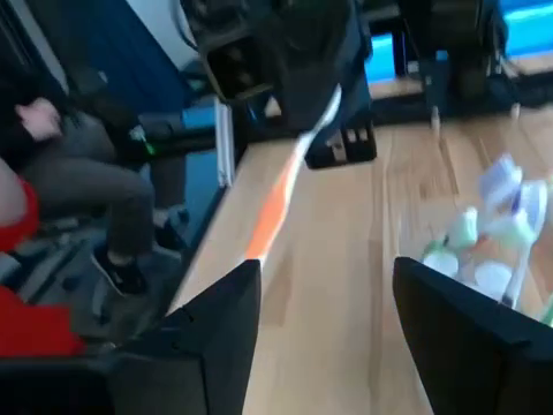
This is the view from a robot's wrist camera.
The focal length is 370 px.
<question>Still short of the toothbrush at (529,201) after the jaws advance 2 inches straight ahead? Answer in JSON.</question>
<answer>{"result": true}</answer>
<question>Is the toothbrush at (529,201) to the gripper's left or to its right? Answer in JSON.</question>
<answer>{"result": "right"}</answer>
